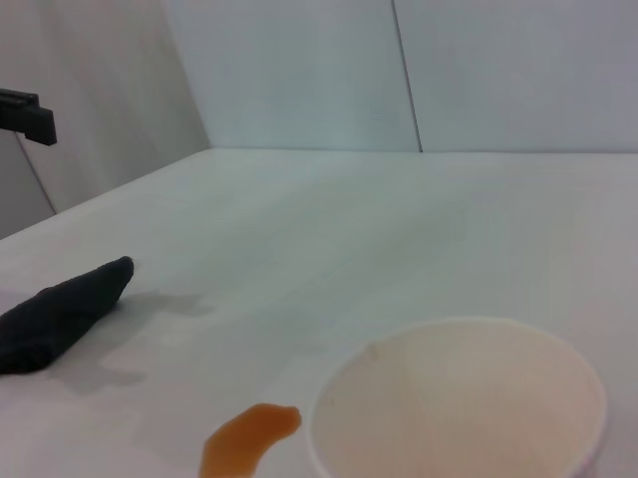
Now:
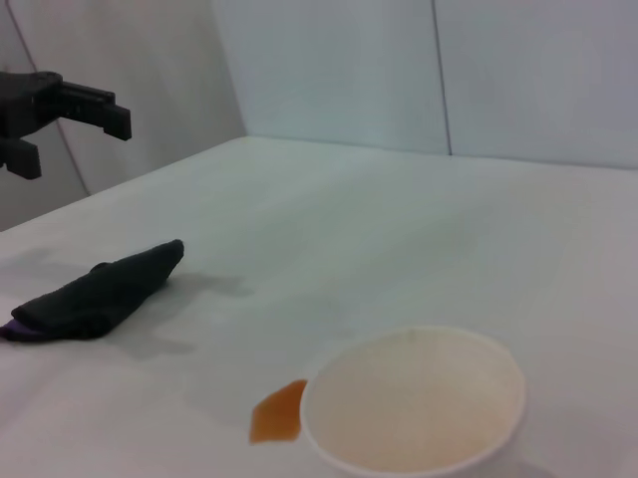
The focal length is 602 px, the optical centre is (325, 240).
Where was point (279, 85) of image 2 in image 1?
[240, 89]
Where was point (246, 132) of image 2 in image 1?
[210, 144]
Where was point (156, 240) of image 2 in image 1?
[109, 259]
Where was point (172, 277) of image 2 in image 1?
[124, 298]
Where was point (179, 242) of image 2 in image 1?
[128, 259]
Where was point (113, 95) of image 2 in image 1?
[35, 96]
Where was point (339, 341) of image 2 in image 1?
[304, 360]
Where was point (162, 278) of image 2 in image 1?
[112, 300]
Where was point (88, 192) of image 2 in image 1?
[53, 213]
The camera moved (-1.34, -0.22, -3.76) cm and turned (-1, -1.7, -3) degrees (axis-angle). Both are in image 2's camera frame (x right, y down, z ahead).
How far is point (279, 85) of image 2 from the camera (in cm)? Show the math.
Same point in image 1: (240, 89)
Lens distortion: small
Without the rotation = (240, 89) rotated by (1, 1.7, 3) degrees = (266, 75)
Parallax in x = 266 - 279 = -13 px
Pixels from centre = 266 - 325 = -59 px
Depth = (focal length · move right - pixels from centre · move ahead) / parallax = (602 · (-1.34) - (-59) · (-3.76)) / (-13) = (-806.68 - 221.84) / (-13) = -1028.52 / (-13) = 79.1 cm
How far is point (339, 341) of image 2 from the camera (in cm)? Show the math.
Same point in image 1: (304, 360)
Lens distortion: small
Without the rotation = (304, 360) rotated by (1, 1.7, 3) degrees = (316, 348)
Parallax in x = 316 - 339 = -23 px
Pixels from centre = 316 - 325 = -9 px
Depth = (focal length · move right - pixels from centre · move ahead) / parallax = (602 · (-1.34) - (-9) · (-3.76)) / (-23) = (-806.68 - 33.84) / (-23) = -840.52 / (-23) = 36.5 cm
